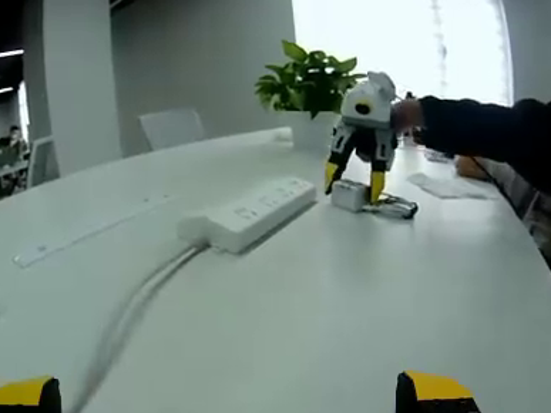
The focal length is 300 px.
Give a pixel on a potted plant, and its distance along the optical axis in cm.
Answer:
(311, 90), 88.2 cm

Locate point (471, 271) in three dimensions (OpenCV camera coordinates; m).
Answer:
(0.207, 0.058, 0.258)

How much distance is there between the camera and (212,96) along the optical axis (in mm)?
2565

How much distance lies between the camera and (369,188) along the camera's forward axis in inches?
16.62

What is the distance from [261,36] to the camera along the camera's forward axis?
2.224 metres

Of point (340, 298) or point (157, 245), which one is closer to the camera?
point (340, 298)

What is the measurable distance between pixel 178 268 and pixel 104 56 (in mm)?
3271

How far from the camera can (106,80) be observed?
260.7 centimetres

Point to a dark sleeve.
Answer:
(507,140)

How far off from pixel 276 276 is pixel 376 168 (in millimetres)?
252

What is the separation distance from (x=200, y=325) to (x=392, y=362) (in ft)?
0.432

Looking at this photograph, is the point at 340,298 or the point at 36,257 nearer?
the point at 340,298

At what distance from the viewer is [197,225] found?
30.8cm

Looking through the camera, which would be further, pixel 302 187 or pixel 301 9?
pixel 301 9

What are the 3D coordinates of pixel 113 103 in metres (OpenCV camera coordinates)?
(-1.661, -1.155, 2.734)

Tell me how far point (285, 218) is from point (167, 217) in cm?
16.0

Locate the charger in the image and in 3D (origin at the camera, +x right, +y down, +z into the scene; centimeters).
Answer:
(356,195), at (11.3, -1.6, 40.8)

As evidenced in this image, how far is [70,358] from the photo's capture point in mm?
143

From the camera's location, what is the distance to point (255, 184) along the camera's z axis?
0.544 meters

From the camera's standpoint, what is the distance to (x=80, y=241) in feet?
1.028
